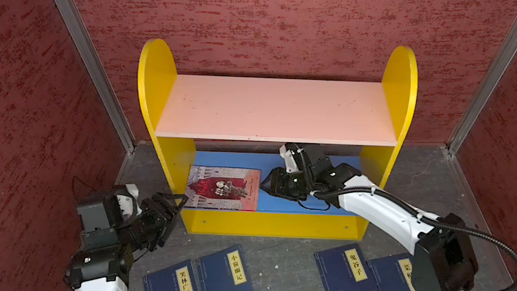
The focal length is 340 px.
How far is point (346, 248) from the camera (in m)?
0.967
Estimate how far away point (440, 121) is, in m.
1.195
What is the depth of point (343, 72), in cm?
103.0
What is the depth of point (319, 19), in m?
0.905
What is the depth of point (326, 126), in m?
0.706
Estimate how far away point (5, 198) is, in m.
0.698
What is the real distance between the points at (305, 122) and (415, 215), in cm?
28.8
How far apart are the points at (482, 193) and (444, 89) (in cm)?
36.3
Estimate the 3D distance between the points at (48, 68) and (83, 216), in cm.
50.1
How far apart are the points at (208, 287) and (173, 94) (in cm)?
49.8
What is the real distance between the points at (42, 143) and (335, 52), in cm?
80.0
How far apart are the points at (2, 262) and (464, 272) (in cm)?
87.2
